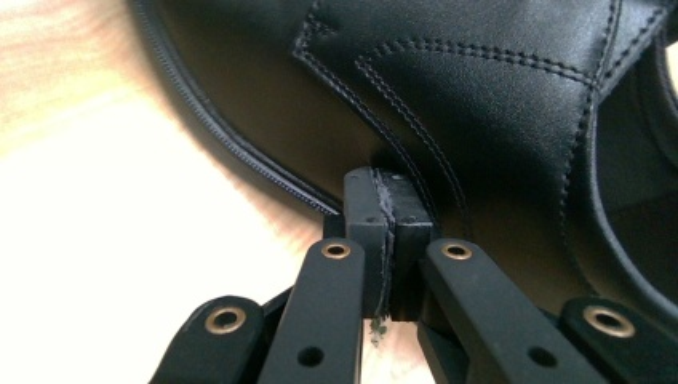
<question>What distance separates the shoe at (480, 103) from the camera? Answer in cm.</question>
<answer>About 8.8 cm from the camera.</answer>
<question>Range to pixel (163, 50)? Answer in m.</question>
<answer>Close to 0.104 m.</answer>
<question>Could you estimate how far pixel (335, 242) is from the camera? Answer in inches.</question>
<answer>Pixel (335, 242) sits about 2.9 in away.</answer>
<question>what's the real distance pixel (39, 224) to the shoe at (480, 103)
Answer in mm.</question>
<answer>The distance is about 135 mm.</answer>
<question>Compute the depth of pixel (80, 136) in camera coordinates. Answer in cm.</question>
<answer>12.0 cm from the camera.</answer>
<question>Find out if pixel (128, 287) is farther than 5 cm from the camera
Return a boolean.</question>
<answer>True</answer>
